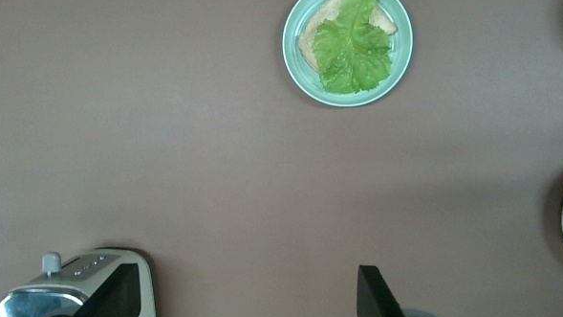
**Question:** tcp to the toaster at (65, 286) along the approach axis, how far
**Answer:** The toaster at (65, 286) is 31.4 cm ahead.

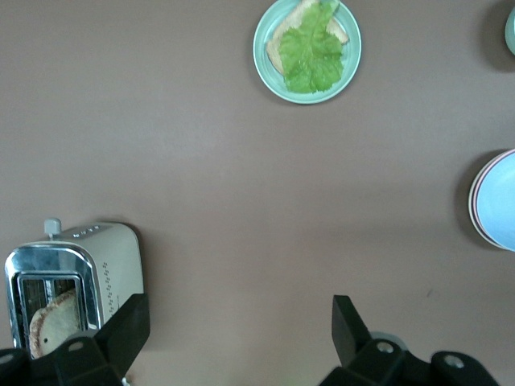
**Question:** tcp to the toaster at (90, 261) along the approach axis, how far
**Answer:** The toaster at (90, 261) is 31.9 cm ahead.

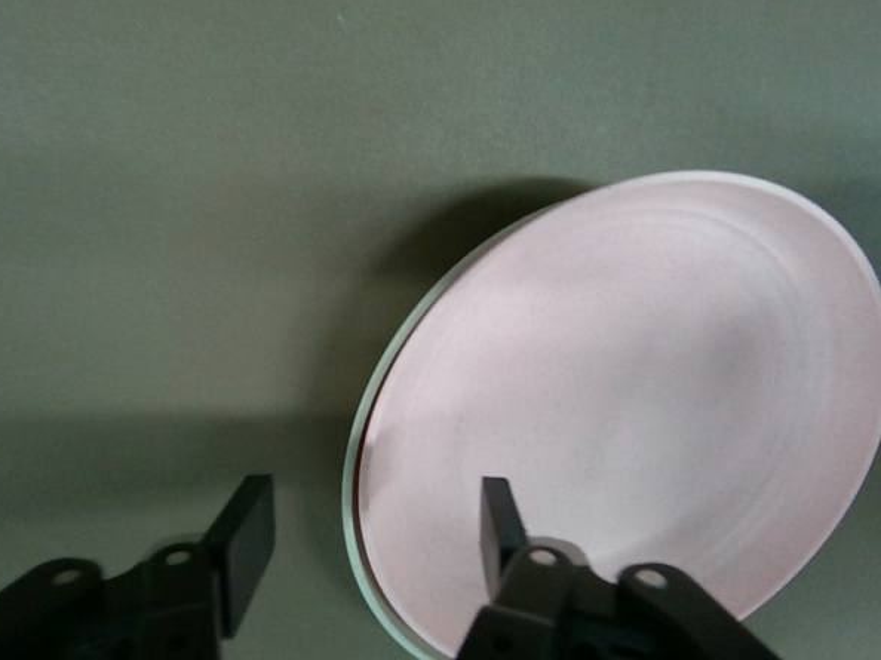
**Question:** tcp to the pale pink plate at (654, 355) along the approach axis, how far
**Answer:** The pale pink plate at (654, 355) is 5.6 cm ahead.

